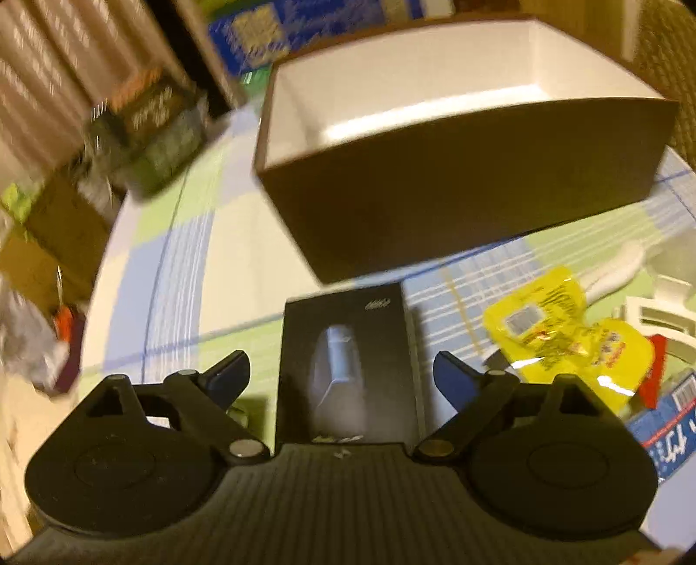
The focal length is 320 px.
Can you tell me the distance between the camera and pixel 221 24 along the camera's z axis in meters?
0.304

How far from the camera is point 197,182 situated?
0.427 m

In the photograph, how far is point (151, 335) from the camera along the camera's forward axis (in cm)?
28.6

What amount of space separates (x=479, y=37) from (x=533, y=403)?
43.4 cm

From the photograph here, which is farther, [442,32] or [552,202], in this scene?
[442,32]

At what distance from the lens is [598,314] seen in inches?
7.35

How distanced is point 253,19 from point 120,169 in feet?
0.899

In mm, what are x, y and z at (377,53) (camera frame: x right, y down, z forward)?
(41, -271, 322)

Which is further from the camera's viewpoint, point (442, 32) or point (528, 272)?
point (442, 32)

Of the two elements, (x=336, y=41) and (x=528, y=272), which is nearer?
(x=528, y=272)

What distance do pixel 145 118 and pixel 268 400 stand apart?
426 mm

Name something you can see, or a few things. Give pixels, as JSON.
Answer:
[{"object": "black product box", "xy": [348, 348]}]

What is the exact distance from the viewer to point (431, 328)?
0.218 meters

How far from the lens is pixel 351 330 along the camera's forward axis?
0.190 metres

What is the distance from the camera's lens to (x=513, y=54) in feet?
1.062

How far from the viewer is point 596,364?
148mm

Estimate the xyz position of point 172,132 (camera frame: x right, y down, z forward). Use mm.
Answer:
(-269, -228, 422)

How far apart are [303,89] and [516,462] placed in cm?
40.9
